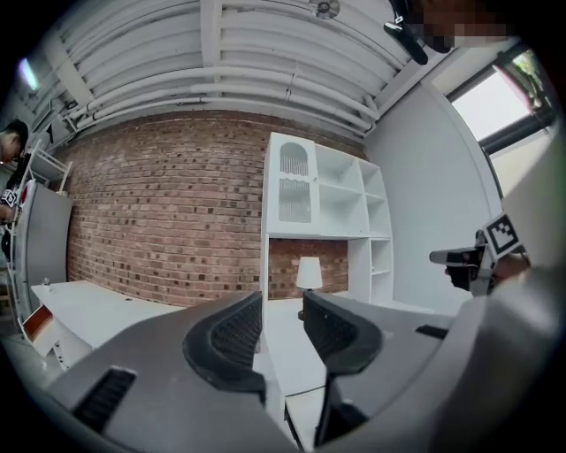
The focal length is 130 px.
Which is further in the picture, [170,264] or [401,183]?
[401,183]

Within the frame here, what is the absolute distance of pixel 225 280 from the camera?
85.9cm

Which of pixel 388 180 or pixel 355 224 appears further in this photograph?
pixel 388 180

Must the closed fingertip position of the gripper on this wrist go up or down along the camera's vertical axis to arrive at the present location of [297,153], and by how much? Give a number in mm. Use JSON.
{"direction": "up", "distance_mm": 516}

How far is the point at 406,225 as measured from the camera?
1049mm

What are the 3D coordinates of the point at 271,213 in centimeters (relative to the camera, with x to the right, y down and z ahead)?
(-5.5, -5.9, 67.5)

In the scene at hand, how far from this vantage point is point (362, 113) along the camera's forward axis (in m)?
1.282

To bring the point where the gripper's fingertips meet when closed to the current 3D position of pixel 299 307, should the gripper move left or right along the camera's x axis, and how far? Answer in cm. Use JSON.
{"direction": "right", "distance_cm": 11.7}

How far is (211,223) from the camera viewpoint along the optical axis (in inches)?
35.65

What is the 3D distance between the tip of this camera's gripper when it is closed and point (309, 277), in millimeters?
676

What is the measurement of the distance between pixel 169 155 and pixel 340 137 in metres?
1.918

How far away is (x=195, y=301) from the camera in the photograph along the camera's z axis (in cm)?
77.6

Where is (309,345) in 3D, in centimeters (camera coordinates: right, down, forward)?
(12.1, 53.3, 46.7)

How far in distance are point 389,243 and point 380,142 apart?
1.351 m

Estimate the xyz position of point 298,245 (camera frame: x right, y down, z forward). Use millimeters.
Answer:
(130, 159, 1031)

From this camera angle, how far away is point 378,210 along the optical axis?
1036mm

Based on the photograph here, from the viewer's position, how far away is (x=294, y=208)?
71.8cm

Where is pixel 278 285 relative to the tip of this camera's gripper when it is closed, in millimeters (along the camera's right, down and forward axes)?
(-35, 392, 829)

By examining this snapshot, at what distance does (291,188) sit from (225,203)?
0.525 metres

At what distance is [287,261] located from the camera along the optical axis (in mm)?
988

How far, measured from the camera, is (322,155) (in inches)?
38.07

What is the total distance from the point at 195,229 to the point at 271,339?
84.4 centimetres

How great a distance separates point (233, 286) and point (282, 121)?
1.670m

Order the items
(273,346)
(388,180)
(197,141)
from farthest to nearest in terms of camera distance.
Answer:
(388,180) → (197,141) → (273,346)

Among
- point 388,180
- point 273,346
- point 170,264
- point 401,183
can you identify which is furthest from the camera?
point 388,180

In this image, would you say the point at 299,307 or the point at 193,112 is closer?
the point at 299,307

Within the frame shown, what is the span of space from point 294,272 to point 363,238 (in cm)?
57.0
